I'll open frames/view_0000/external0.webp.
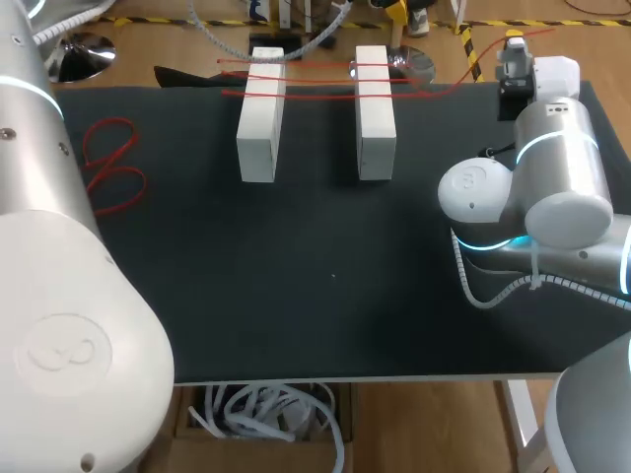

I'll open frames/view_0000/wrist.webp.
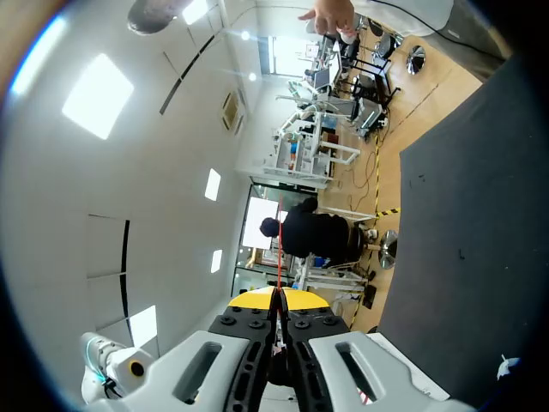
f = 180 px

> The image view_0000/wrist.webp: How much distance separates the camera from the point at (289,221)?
5.1 ft
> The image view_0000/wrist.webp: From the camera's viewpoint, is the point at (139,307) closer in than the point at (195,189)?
yep
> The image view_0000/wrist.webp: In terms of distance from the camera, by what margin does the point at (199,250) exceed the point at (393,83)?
6.3 ft
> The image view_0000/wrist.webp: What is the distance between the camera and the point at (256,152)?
14.8 ft
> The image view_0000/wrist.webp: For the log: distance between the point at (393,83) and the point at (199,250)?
14.1 ft
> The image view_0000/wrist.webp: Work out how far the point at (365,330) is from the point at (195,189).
10.4 ft
